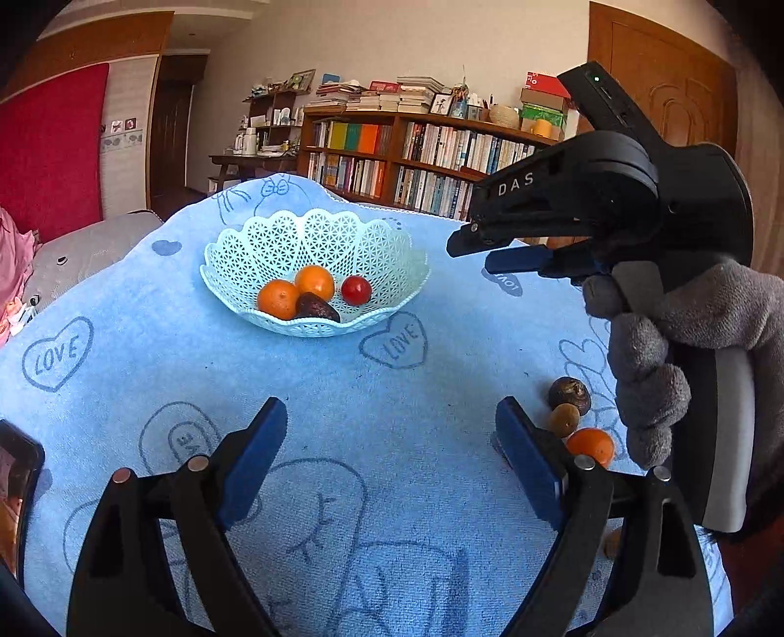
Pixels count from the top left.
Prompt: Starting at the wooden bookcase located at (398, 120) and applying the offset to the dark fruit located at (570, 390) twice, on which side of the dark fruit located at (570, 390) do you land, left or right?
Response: right

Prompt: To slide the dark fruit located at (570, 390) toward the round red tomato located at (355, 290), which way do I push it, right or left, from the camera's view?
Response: left

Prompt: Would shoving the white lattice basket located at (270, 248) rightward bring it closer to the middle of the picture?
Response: yes

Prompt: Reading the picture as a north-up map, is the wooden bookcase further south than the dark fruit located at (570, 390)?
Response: no

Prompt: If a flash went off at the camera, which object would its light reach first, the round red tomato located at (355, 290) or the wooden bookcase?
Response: the round red tomato

